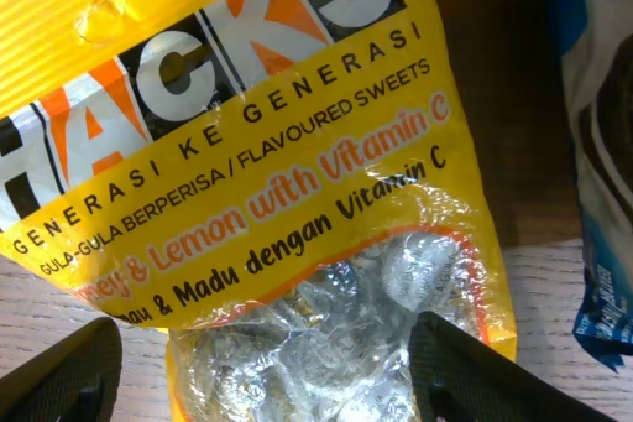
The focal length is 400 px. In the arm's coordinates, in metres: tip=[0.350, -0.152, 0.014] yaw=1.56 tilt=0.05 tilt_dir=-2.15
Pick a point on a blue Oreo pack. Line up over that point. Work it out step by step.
Blue Oreo pack: pixel (610, 322)
Where the gripper would land: (261, 344)
Offset right in the picture ~ 0.076 m
Offset up in the picture ~ 0.011 m
Picture right, in the arm's axes = (cos(yaw), sin(yaw)) = (cos(1.56), sin(1.56)) = (0.011, 1.000)
Picture up, in the arm's axes = (-sin(yaw), cos(yaw)) = (-1.000, 0.011)
Move = offset right * picture right + offset up * picture up = 0.076 * (0.011, 1.000) + 0.011 * (-1.000, 0.011) = (-0.010, 0.076) m
Goal = tip + move = (0.350, -0.152) + (-0.010, 0.076) = (0.340, -0.076) m
Distance to move = sqrt((-0.010)**2 + 0.076**2) = 0.077 m
Lined up to begin with (within 0.02 m)? 0.077 >= 0.02, so no
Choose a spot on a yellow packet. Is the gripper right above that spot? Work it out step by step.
Yellow packet: pixel (184, 135)
Where the gripper would land: (261, 344)
Offset right in the picture ~ -0.015 m
Offset up in the picture ~ 0.051 m
Picture right, in the arm's axes = (cos(yaw), sin(yaw)) = (cos(1.56), sin(1.56)) = (0.011, 1.000)
Picture up, in the arm's axes = (-sin(yaw), cos(yaw)) = (-1.000, 0.011)
Move = offset right * picture right + offset up * picture up = -0.015 * (0.011, 1.000) + 0.051 * (-1.000, 0.011) = (-0.051, -0.014) m
Goal = tip + move = (0.350, -0.152) + (-0.051, -0.014) = (0.299, -0.166) m
Distance to move = sqrt((-0.051)**2 + (-0.014)**2) = 0.053 m
Lined up (within 0.02 m)? 0.053 >= 0.02, so no
